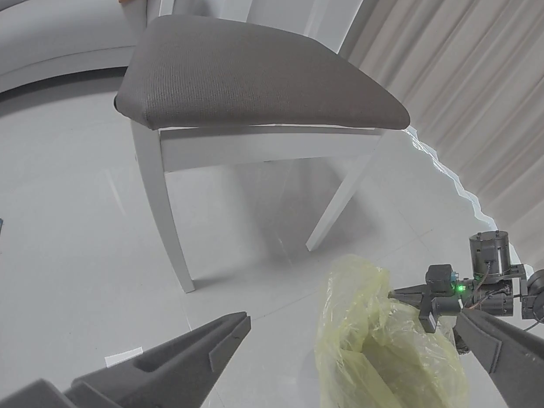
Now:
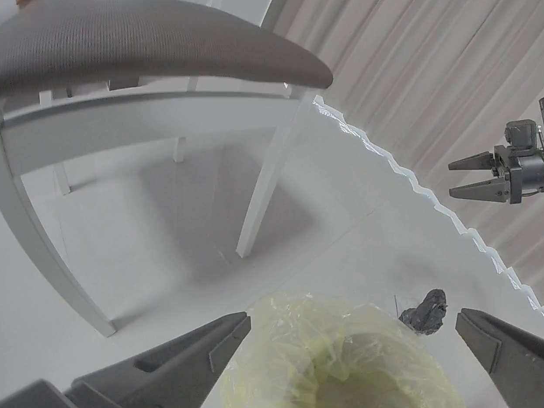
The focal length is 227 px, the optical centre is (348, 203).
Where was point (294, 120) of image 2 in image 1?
[374, 150]
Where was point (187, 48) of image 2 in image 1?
[308, 105]
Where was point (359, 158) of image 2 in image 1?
[427, 177]
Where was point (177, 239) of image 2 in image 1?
[259, 226]
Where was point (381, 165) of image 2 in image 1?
[448, 186]
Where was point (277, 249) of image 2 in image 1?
[340, 249]
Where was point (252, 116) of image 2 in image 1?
[344, 147]
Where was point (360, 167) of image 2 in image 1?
[426, 186]
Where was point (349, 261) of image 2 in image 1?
[401, 272]
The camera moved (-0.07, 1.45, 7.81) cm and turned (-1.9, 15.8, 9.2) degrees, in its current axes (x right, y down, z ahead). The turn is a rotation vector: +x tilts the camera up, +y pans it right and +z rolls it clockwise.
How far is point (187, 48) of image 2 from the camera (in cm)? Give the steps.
Match in image 1: (308, 105)
Lens distortion: too large to triangulate
Depth ≈ 12.3 cm
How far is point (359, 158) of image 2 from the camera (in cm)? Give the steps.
Match in image 1: (427, 177)
Lens distortion: small
Without the rotation = (427, 177) rotated by (1.9, -15.8, -9.2) degrees = (356, 164)
Parallax in y = 164 - 158 = 6 px, too small to triangulate
Depth ≈ 125.6 cm
